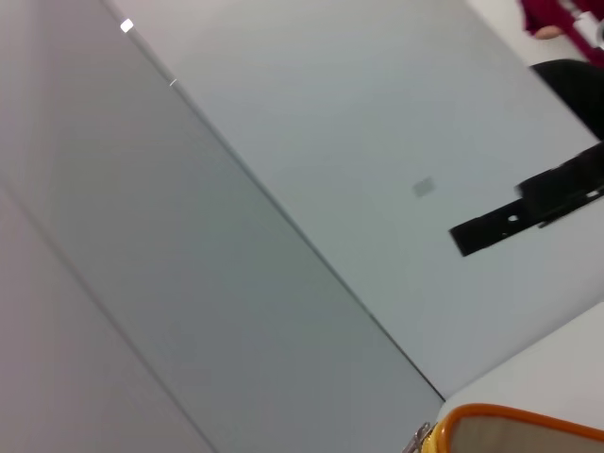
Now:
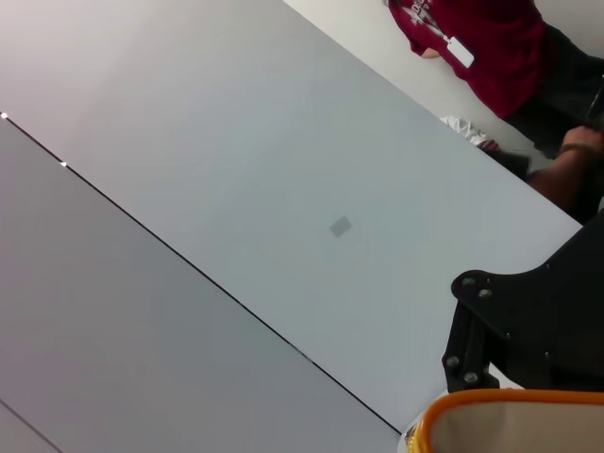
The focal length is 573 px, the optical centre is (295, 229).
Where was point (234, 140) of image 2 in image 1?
[333, 85]
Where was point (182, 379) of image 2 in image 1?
[246, 304]
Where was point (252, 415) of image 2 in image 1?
[304, 350]
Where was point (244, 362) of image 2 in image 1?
[305, 301]
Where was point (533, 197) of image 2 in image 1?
out of view
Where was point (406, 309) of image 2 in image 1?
[474, 281]
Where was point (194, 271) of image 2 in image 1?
[273, 207]
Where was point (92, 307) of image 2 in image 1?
[176, 222]
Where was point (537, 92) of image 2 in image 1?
out of view
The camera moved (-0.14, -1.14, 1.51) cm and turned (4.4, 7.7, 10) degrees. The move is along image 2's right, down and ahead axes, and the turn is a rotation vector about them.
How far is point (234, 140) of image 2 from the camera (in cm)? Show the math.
In image 1: (333, 85)
Lens distortion: small
With the camera's turn undone = (333, 85) rotated by (-4.4, -7.7, -10) degrees = (235, 133)
Shift in y = 133 - 140 = -7 px, too small to triangulate
Depth ≈ 75.8 cm
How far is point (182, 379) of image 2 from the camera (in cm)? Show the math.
In image 1: (246, 304)
Lens distortion: small
With the camera's turn undone = (246, 304) rotated by (-4.4, -7.7, -10) degrees = (184, 366)
Shift in y = 366 - 379 = -13 px
Pixels from centre = 366 - 229 = 137 px
Depth = (focal length · move down - pixels from centre · move ahead) / shift = (573 · (-1.14) - 137 · 1.51) / (-13) = (-653.22 - 206.87) / (-13) = -860.09 / (-13) = 66.2 cm
